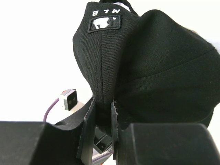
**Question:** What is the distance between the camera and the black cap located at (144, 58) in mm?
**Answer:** 132 millimeters.

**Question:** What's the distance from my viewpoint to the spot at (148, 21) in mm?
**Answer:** 131 millimeters.

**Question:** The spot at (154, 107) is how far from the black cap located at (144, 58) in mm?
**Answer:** 53 millimeters.

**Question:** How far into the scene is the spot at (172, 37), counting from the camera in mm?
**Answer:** 132 millimeters.

